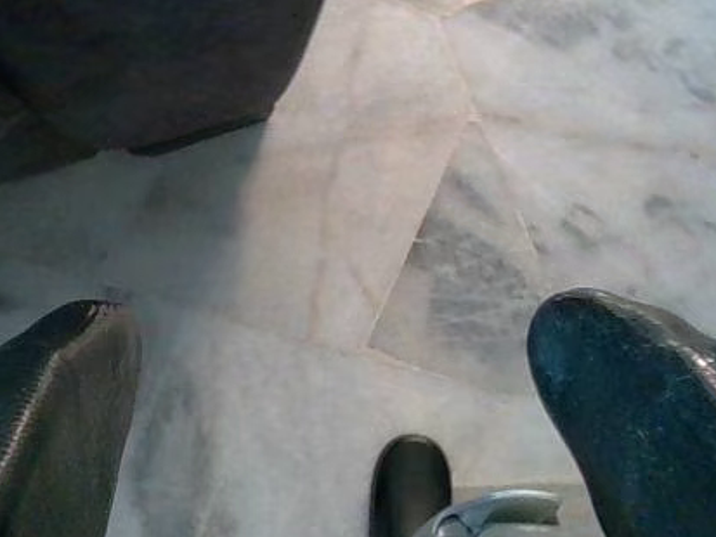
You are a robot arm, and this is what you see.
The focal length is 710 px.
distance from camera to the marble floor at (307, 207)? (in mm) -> 667 millimetres
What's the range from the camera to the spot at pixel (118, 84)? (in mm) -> 437 millimetres
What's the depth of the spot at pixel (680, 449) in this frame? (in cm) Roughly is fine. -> 7 centimetres
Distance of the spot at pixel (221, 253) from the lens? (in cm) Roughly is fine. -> 66 centimetres
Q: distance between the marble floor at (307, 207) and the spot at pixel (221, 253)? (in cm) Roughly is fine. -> 9 centimetres
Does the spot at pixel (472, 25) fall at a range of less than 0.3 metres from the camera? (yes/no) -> no
